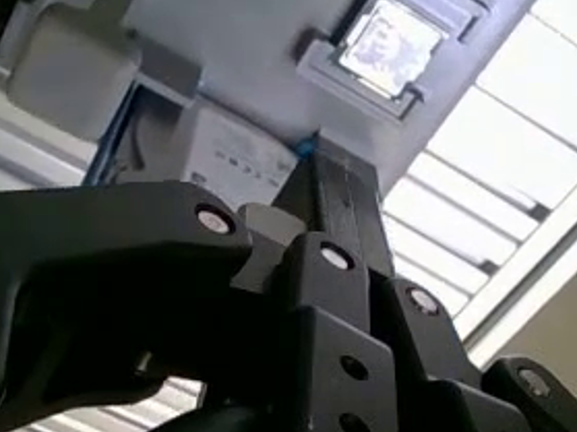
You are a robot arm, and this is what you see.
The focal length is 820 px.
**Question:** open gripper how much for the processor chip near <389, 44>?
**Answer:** Roughly 3.6 cm.

